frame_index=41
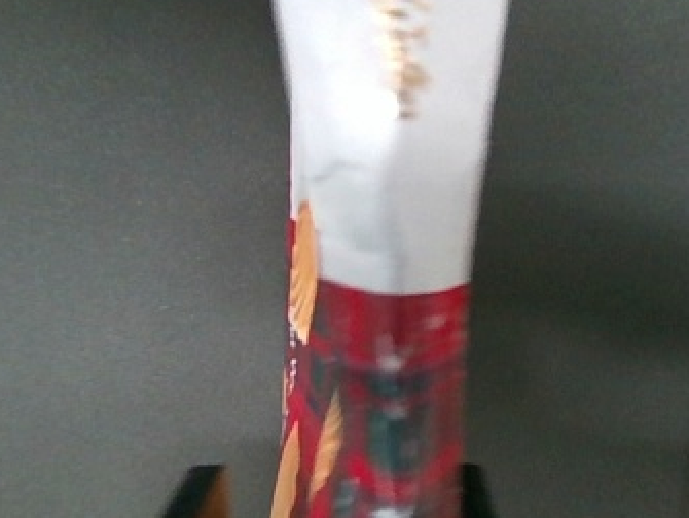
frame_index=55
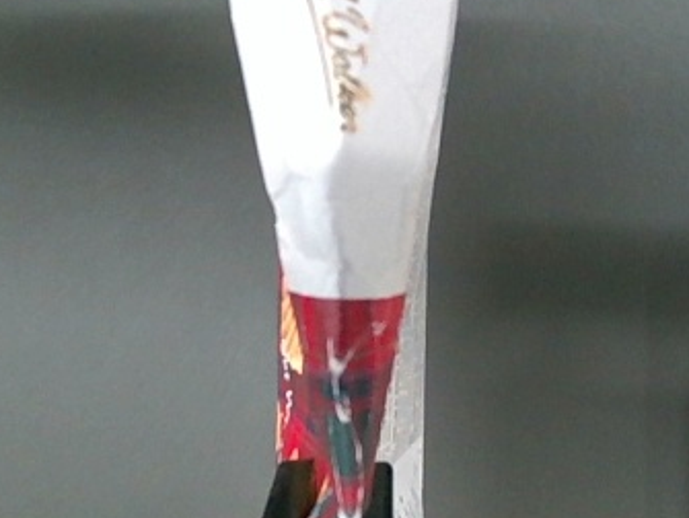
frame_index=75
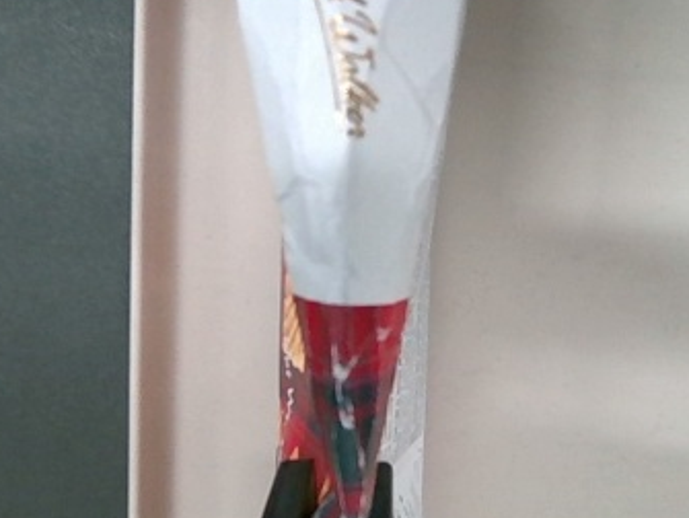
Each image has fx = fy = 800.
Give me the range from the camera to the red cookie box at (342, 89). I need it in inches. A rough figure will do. Approximately 4in.
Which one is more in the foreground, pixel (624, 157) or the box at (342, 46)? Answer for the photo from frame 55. The box at (342, 46).
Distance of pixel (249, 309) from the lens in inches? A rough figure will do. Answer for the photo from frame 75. Approximately 9in.
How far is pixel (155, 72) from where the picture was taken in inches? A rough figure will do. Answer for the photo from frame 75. Approximately 8in.
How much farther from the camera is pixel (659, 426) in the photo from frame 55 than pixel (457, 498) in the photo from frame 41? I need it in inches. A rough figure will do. 8in.
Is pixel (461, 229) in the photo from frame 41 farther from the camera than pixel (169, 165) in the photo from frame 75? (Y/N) N.
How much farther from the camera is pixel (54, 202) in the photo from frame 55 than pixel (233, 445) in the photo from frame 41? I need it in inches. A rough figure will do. 4in.
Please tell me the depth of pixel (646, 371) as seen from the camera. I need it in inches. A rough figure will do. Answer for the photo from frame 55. Approximately 12in.
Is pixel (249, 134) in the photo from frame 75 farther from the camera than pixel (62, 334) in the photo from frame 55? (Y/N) N.
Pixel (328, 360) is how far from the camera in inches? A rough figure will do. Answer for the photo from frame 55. Approximately 5in.
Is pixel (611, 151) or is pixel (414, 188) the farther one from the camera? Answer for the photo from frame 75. Pixel (611, 151).
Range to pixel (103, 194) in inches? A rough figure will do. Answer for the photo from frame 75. Approximately 9in.
